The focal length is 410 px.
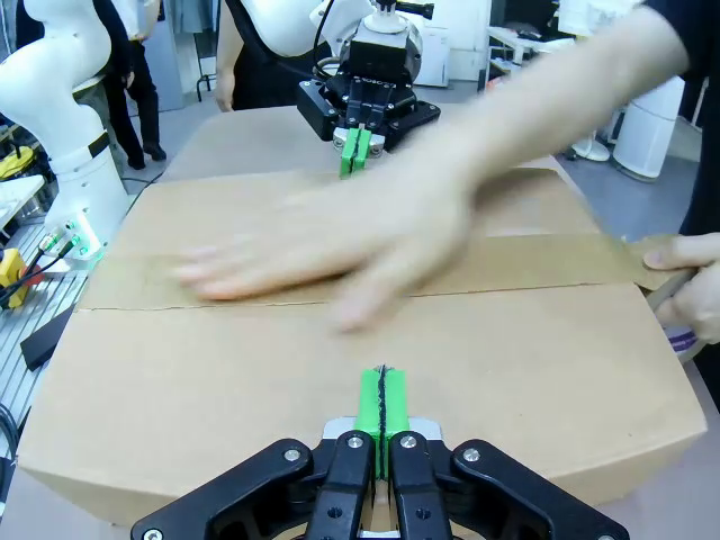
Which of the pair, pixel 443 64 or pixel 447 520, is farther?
pixel 443 64

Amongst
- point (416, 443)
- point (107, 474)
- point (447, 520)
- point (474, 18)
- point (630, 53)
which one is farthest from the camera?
point (474, 18)

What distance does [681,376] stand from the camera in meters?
0.15

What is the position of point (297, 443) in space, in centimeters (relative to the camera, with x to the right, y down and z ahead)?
(-1.7, 4.3, 10.0)

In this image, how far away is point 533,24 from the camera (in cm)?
326.4

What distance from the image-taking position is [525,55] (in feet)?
7.75

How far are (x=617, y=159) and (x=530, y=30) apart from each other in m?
1.79

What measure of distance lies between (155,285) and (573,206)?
286 millimetres

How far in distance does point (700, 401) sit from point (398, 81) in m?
0.40

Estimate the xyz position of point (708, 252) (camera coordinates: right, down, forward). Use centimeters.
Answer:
(22.5, -1.8, 19.3)

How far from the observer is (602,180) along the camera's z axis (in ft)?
7.48

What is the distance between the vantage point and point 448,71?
346.9 cm

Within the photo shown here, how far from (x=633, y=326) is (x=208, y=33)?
4181 millimetres

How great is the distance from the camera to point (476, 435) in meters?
0.14

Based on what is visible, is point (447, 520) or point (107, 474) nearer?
point (447, 520)

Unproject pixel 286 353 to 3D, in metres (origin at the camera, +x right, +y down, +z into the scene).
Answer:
(-0.032, 0.032, 0.170)

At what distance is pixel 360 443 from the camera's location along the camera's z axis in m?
0.10

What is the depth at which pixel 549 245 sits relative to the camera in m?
0.24

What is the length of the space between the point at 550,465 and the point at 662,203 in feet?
9.25

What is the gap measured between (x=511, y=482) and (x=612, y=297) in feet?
0.49

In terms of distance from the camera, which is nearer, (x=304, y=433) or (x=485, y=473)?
(x=485, y=473)

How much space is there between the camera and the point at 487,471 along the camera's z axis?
9.0cm

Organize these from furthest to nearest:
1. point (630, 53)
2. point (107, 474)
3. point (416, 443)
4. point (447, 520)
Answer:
point (630, 53) → point (107, 474) → point (416, 443) → point (447, 520)
